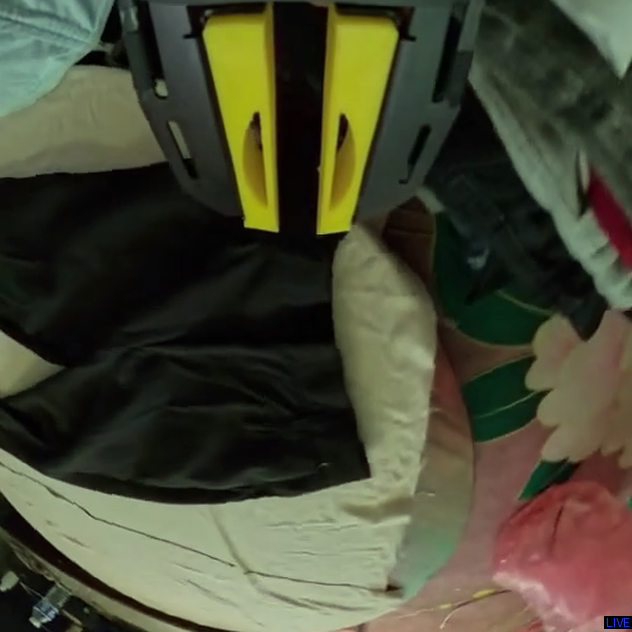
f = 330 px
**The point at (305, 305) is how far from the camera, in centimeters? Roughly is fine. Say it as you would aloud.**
thirty-eight centimetres

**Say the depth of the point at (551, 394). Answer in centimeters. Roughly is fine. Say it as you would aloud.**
fifty centimetres

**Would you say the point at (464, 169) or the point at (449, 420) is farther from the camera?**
the point at (449, 420)

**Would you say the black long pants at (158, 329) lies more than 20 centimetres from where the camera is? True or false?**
true

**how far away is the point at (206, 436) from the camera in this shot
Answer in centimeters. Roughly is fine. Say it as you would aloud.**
forty-six centimetres

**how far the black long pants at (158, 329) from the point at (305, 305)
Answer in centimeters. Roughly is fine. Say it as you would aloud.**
nineteen centimetres

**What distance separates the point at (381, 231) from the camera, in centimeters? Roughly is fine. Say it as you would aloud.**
forty-two centimetres

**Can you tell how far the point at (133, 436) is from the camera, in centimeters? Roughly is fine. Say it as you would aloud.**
forty-nine centimetres

